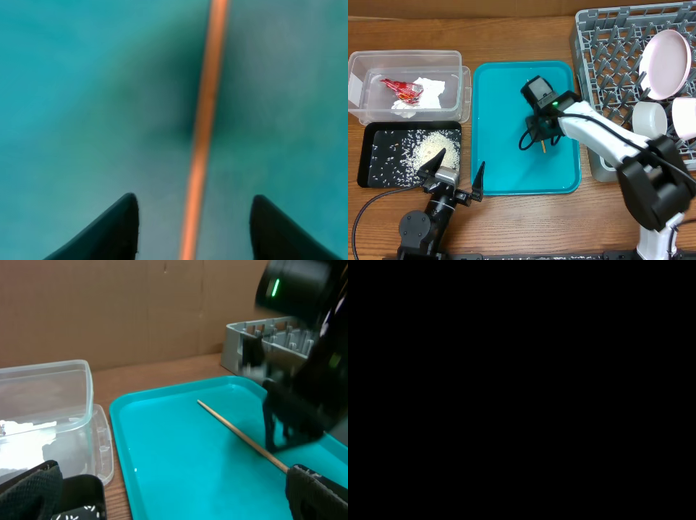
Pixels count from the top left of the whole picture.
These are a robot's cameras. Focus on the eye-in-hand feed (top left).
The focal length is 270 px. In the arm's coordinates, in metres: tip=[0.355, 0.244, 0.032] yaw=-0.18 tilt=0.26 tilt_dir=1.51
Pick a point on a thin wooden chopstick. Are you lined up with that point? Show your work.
Thin wooden chopstick: pixel (204, 112)
Going straight down, the gripper lands at: (195, 173)
Offset right in the picture ≈ 0.004 m
Offset up in the picture ≈ 0.029 m
Picture right, in the arm's axes = (cos(yaw), sin(yaw)) = (cos(-0.18), sin(-0.18)) = (0.984, -0.179)
Picture up, in the arm's axes = (-sin(yaw), cos(yaw)) = (0.179, 0.984)
Move = offset right · picture right + offset up · picture up = 0.004 · (0.984, -0.179) + 0.029 · (0.179, 0.984) = (0.009, 0.028) m
New position = tip + move = (0.355, 0.244) + (0.009, 0.028) = (0.364, 0.272) m
Length of the move = √(0.009² + 0.028²) = 0.029 m
Lined up (within 0.02 m)? 0.029 ≥ 0.02, so no
